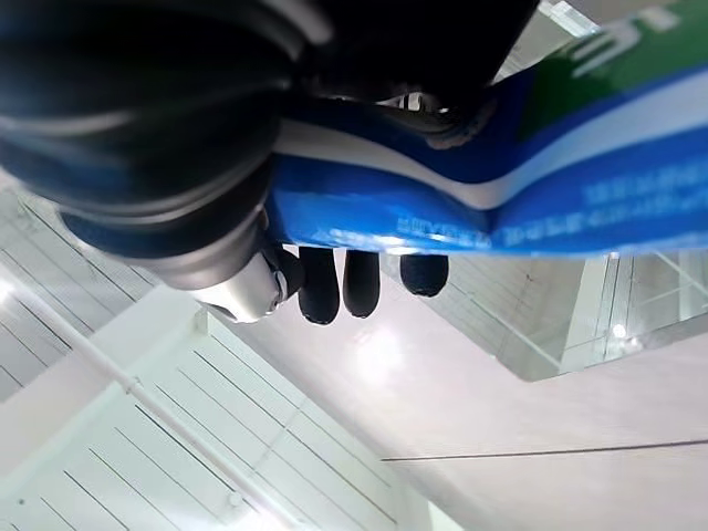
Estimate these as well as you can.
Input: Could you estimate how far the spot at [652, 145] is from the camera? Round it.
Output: 5 centimeters
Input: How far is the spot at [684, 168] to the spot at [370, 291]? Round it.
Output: 12 centimeters
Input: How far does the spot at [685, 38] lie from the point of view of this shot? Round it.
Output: 5 centimeters
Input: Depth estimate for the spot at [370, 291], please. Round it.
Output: 16 centimeters
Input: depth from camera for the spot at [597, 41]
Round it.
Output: 6 centimeters
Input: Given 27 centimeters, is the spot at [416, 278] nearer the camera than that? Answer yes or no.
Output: Yes
